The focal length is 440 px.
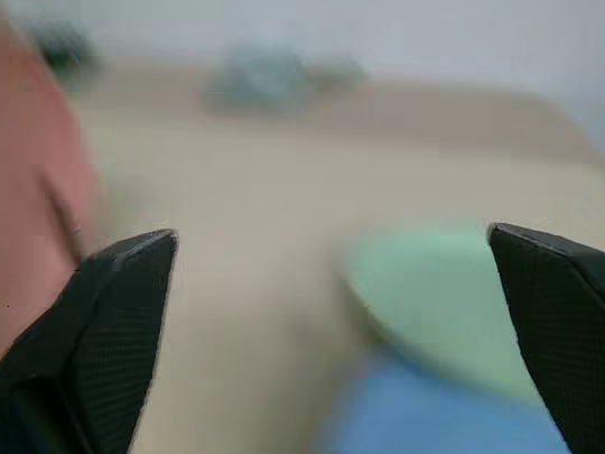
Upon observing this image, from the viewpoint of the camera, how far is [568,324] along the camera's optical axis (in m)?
0.07

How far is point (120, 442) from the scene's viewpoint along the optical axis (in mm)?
70

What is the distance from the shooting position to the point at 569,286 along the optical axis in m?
0.07

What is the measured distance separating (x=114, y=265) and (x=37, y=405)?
2.3 centimetres

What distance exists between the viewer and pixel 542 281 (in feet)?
0.27

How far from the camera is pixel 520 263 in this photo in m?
0.09

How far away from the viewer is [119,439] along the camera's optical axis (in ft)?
0.23

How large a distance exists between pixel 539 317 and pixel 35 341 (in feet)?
0.28

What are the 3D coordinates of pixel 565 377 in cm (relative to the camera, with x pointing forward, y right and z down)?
(7.6, 4.5, 2.6)

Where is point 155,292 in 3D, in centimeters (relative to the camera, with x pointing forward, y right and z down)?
(8.8, -3.0, 1.3)

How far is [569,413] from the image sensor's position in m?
0.07

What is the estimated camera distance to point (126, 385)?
0.07 metres

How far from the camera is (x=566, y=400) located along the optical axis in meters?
0.08

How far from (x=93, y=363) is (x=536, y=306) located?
7.7 centimetres

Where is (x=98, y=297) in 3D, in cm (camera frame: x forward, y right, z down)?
(6.4, -3.0, 1.0)
